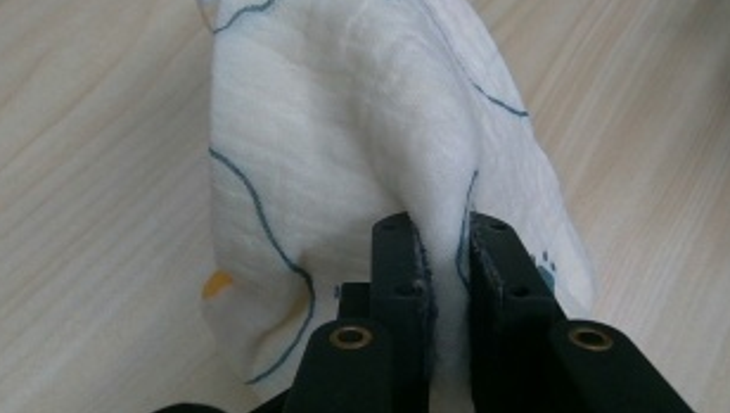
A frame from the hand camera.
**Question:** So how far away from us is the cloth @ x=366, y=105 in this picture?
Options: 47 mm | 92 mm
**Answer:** 92 mm

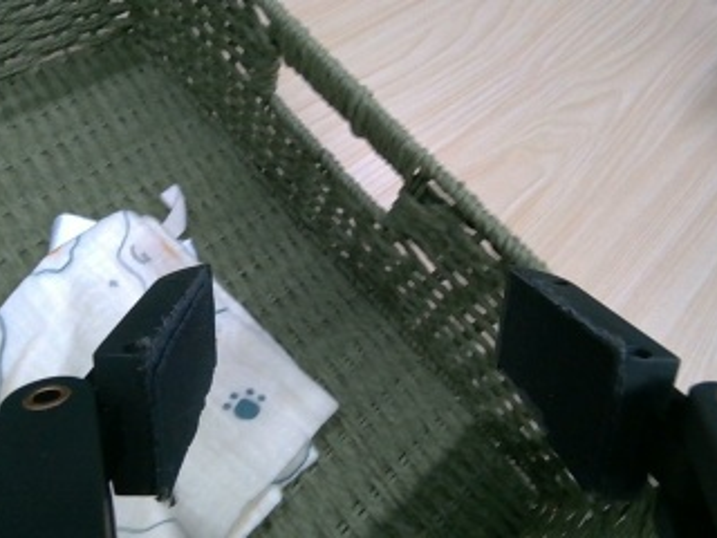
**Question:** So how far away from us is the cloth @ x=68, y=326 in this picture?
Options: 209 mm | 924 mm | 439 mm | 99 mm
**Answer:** 209 mm

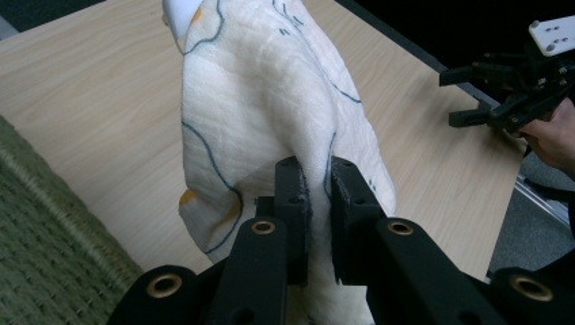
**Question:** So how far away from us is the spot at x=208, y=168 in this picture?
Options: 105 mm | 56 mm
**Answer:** 105 mm

